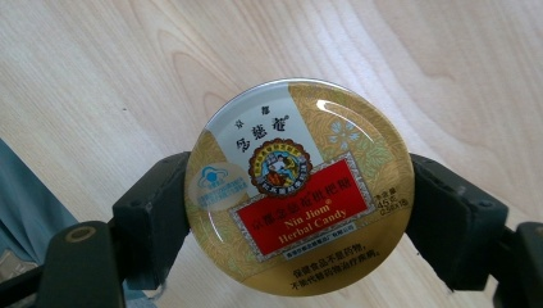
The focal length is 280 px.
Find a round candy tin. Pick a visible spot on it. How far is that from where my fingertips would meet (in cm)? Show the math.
Where the fingertips would meet: pixel (293, 170), depth ≈ 11.2 cm
Round candy tin: pixel (297, 186), depth ≈ 7.8 cm
Ahead = object depth − fingertip depth = 7.8 − 11.2 = -3.4 cm
Right of the fingertips ≈ -0.1 cm
Down from the fingertips ≈ 0.3 cm
Distance = √(ahead² + right² + down²) = √((-3.4)² + (-0.1)² + 0.3²) = 3.4 cm
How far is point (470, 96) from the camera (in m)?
0.169
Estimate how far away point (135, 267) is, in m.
0.068
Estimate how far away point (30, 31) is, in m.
0.162
